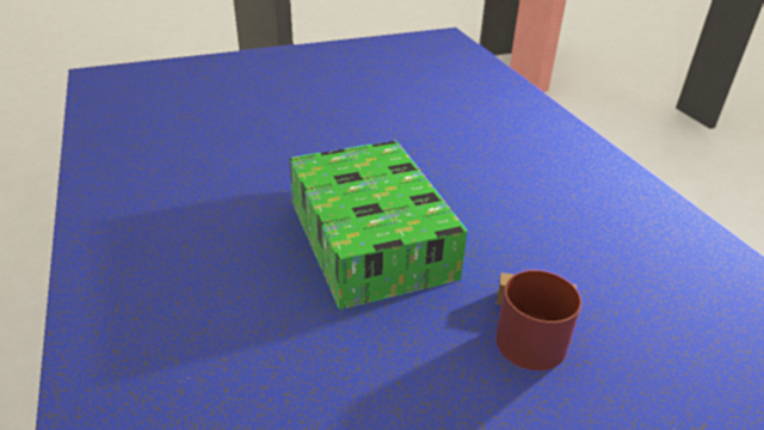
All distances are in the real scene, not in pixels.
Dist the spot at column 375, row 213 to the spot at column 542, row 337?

229 mm

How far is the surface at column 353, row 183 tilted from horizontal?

0°

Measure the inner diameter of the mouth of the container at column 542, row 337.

71 mm

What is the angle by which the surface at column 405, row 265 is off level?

90°

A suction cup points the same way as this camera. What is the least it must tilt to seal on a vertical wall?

36°

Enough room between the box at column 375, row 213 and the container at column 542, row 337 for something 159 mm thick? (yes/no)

no

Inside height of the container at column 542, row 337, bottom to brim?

60 mm

